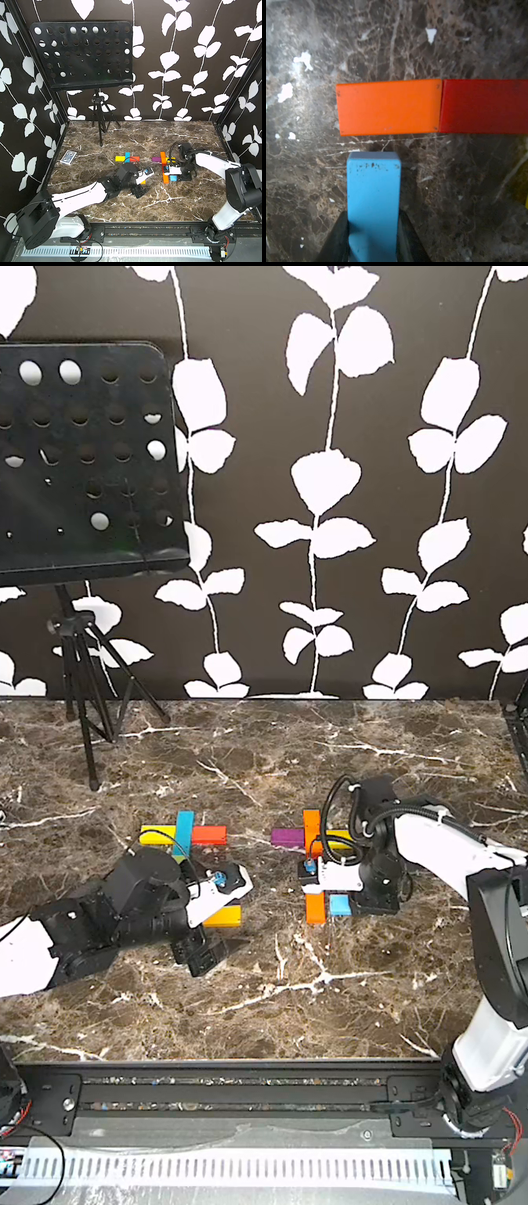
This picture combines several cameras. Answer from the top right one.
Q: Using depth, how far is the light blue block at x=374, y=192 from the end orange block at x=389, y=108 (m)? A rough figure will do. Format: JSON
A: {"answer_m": 0.05}
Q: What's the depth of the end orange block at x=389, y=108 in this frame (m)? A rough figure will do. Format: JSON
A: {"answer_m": 0.09}
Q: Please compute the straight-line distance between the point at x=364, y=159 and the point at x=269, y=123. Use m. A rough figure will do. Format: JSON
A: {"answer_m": 0.08}
